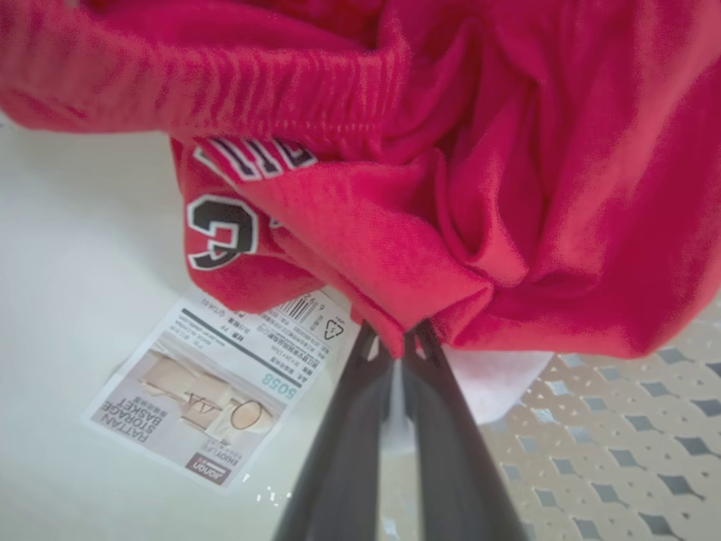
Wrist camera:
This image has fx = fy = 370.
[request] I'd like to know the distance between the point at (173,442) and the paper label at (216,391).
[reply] About 24 mm.
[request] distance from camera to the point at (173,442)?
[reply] About 152 mm.
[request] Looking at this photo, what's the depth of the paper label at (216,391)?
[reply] About 156 mm.
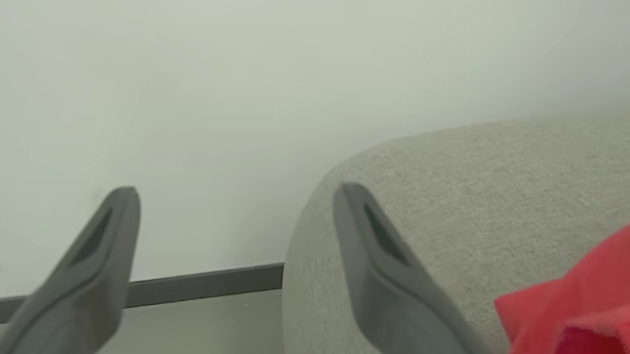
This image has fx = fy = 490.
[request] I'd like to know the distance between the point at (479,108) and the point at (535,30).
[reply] About 92 mm.
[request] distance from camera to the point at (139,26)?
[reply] About 464 mm.
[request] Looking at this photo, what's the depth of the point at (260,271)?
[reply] About 665 mm.
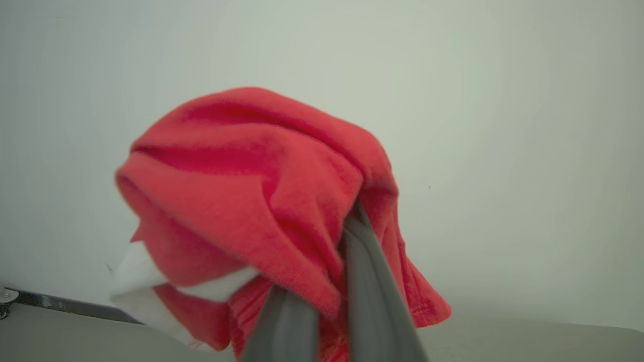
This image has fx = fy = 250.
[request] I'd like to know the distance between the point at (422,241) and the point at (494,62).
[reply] About 471 mm.
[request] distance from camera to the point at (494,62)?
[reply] About 571 mm.
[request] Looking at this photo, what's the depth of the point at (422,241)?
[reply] About 683 mm.
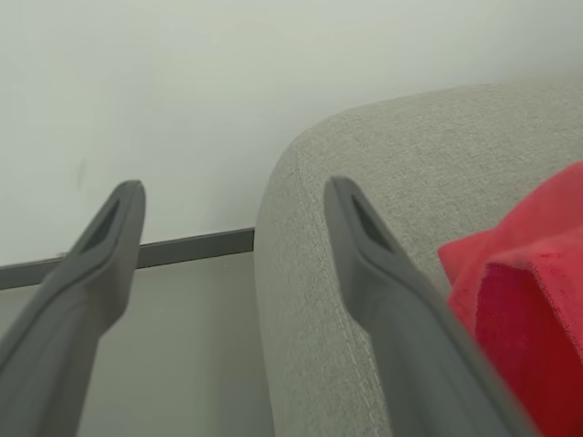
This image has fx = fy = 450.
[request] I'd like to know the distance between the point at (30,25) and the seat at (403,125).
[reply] About 383 mm.
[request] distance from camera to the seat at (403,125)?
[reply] About 314 mm.
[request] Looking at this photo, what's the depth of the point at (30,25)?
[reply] About 422 mm.
